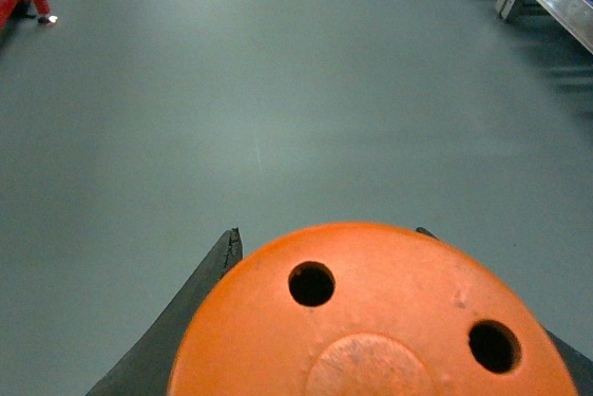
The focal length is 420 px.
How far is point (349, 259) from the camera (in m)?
0.071
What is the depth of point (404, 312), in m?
0.066
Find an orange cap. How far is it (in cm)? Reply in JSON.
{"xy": [374, 335], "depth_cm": 6.5}
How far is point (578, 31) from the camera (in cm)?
150.1
